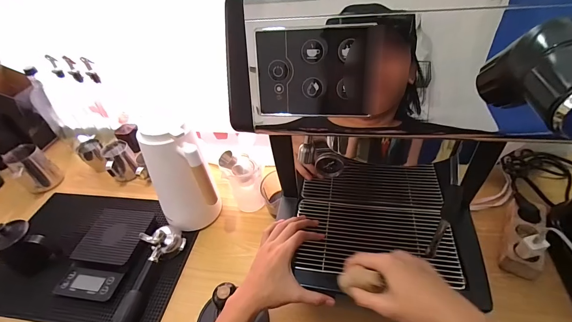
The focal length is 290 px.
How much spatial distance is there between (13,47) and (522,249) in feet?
4.030

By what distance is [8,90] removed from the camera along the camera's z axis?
856 millimetres

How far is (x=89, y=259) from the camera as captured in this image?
0.596 meters

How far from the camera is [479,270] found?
1.363 ft

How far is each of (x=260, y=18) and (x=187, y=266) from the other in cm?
52.5

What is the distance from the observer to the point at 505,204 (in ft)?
2.060

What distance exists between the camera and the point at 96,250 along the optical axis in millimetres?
607

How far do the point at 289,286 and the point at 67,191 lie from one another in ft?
2.438

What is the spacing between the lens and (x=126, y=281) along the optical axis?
573 millimetres

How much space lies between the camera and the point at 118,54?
828 mm

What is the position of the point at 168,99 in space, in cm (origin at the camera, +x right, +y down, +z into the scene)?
(-37.7, -19.9, 93.9)

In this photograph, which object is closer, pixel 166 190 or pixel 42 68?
pixel 166 190

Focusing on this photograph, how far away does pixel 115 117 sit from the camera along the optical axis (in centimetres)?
85.9

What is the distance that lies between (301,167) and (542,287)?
18.41 inches

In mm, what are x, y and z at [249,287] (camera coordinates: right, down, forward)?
(-51, 176, 407)

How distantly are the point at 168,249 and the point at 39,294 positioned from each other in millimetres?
320

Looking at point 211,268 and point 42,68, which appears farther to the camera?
point 42,68

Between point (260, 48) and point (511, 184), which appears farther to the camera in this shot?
point (511, 184)

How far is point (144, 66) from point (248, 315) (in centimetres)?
77.2

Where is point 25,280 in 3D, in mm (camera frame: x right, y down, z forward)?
(-571, 262, 640)

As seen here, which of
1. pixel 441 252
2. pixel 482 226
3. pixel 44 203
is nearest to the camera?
pixel 441 252

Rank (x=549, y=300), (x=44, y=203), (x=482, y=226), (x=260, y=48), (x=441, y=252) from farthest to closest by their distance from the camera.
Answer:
1. (x=44, y=203)
2. (x=482, y=226)
3. (x=549, y=300)
4. (x=441, y=252)
5. (x=260, y=48)

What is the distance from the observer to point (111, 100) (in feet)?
2.740
